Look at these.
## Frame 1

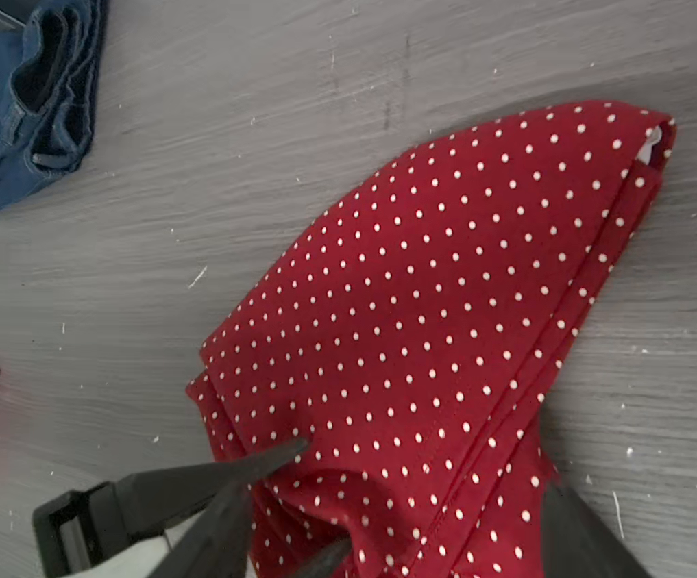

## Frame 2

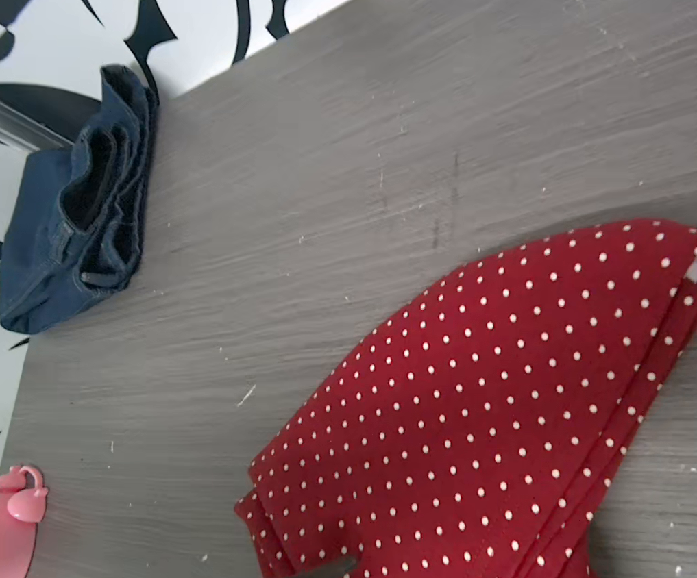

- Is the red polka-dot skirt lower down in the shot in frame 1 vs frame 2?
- No.
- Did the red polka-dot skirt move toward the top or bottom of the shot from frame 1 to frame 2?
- Bottom.
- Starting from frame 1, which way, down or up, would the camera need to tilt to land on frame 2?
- Up.
